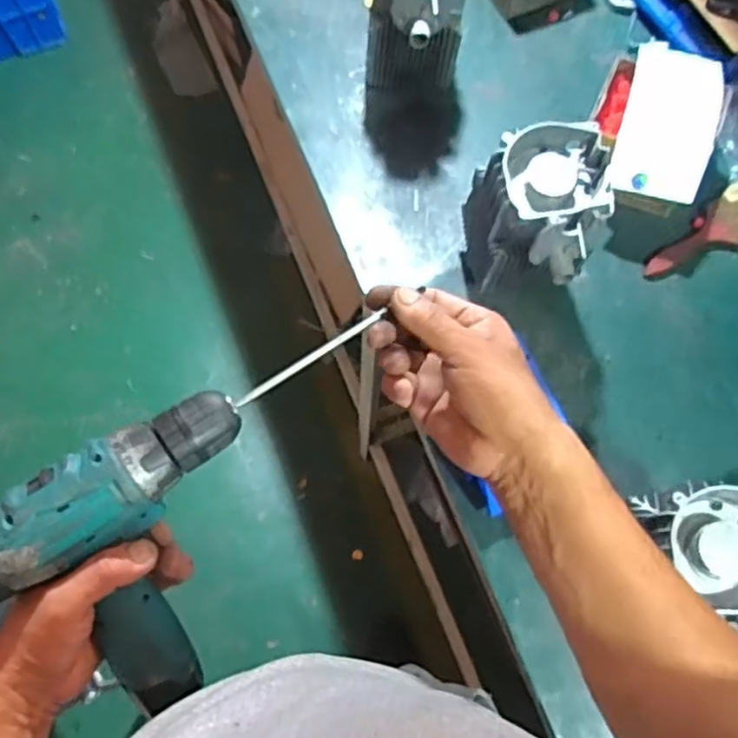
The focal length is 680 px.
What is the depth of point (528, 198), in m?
0.745
